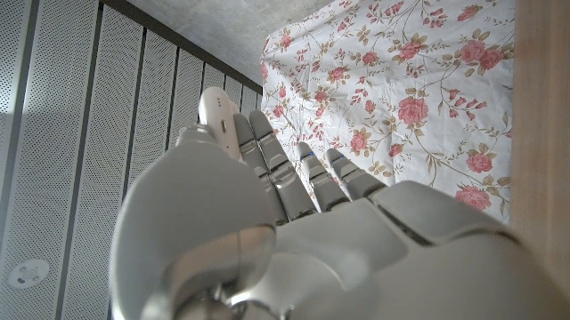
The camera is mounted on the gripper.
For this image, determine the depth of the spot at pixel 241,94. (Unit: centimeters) Roughly 181.1 centimeters
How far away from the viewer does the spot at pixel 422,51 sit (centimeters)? Roughly 63.2 centimeters
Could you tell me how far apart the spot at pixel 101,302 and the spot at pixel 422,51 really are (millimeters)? Roughly 1738 millimeters
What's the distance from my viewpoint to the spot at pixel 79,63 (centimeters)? Roughly 95.1 centimeters
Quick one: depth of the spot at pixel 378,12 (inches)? Roughly 28.3 inches
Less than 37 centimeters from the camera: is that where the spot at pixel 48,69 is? No
